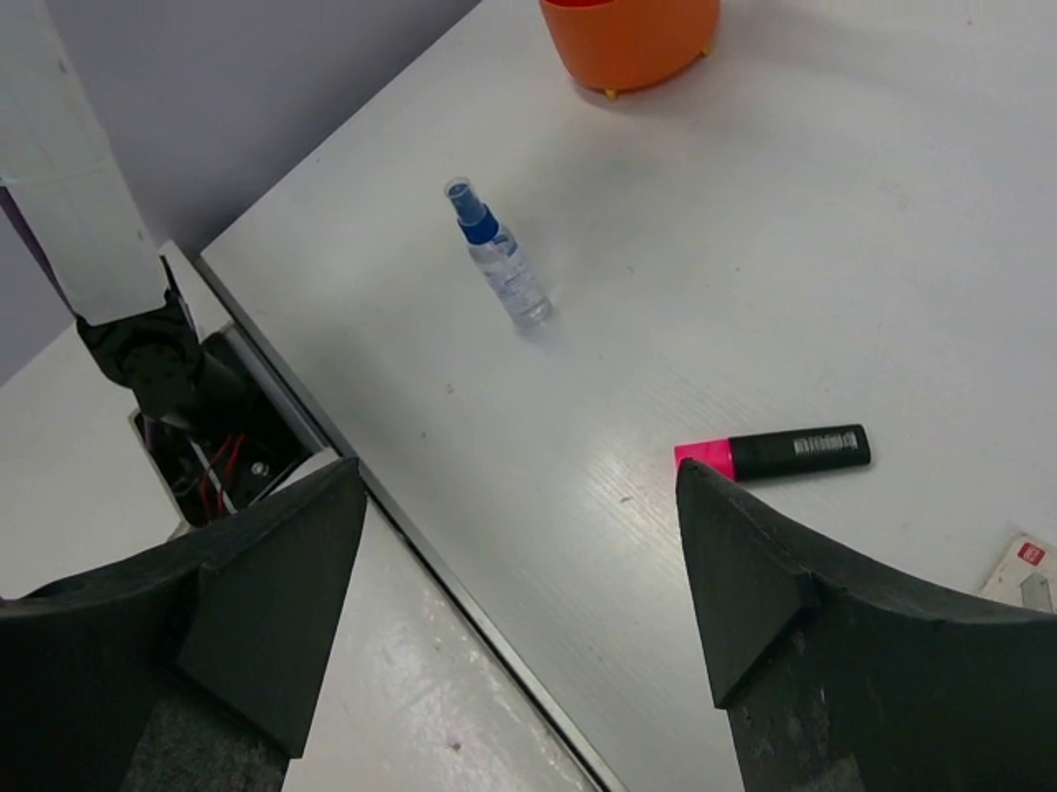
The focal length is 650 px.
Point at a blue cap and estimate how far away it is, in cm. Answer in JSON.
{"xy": [478, 223], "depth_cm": 40.1}
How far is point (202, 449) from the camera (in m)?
0.52
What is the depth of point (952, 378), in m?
0.36
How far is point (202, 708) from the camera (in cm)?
8.1
